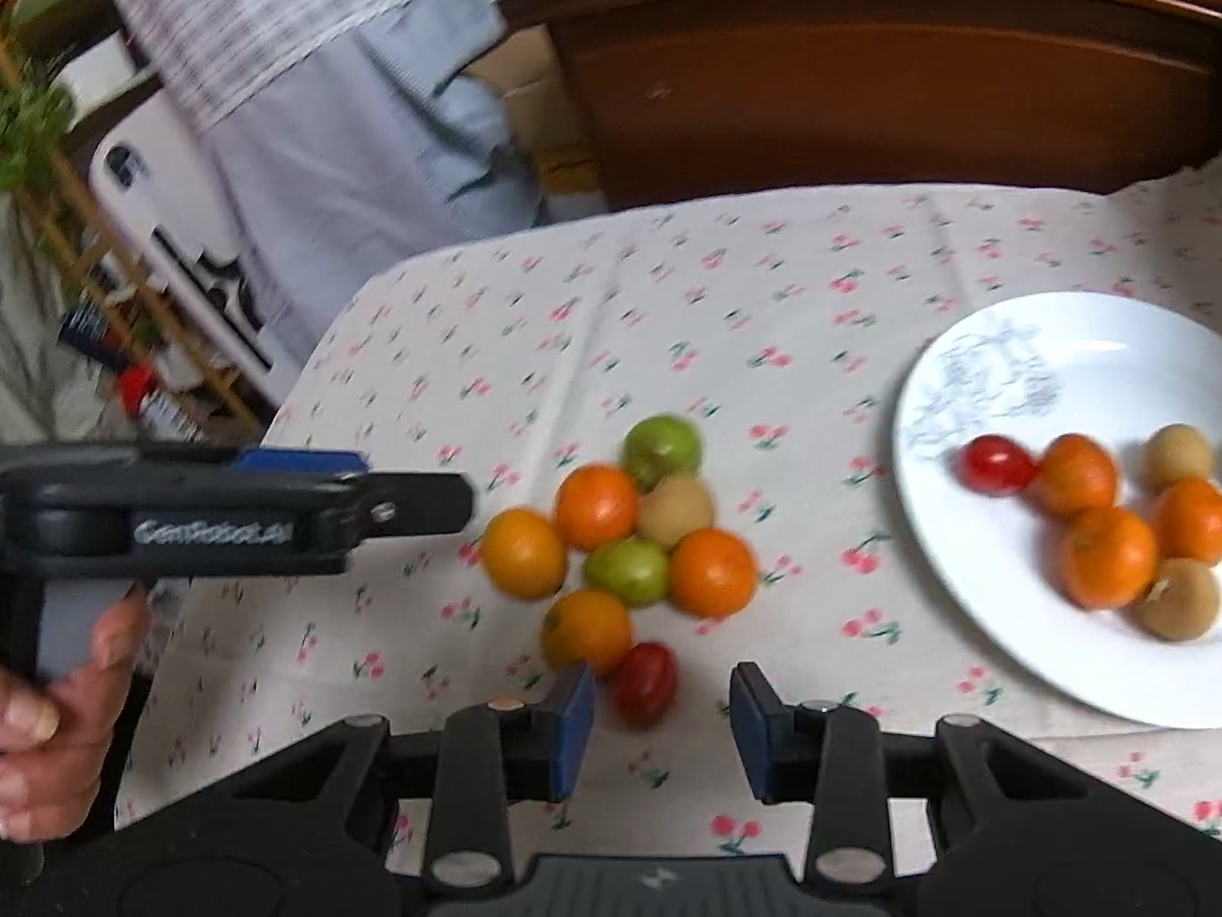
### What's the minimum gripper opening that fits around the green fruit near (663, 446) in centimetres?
3.1

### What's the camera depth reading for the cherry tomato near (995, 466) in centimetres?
20.0

